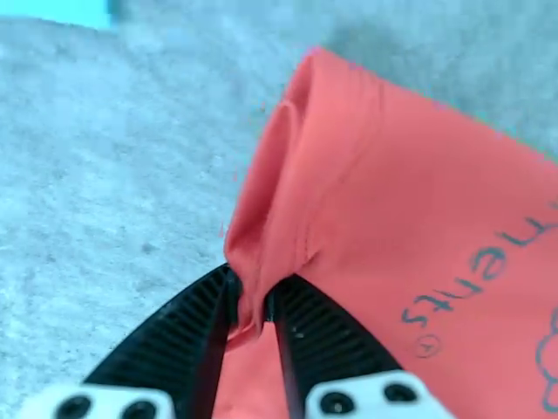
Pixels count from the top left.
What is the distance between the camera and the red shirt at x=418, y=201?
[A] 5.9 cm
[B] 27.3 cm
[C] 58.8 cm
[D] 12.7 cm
[D] 12.7 cm
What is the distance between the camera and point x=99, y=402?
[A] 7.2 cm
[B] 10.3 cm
[A] 7.2 cm
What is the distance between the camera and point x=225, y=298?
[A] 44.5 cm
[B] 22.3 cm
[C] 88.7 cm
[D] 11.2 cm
[D] 11.2 cm
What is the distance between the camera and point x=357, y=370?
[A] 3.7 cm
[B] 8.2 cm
[B] 8.2 cm
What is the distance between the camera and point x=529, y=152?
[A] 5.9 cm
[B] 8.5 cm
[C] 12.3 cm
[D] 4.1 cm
[C] 12.3 cm
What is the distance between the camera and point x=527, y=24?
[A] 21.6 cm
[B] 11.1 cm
[B] 11.1 cm
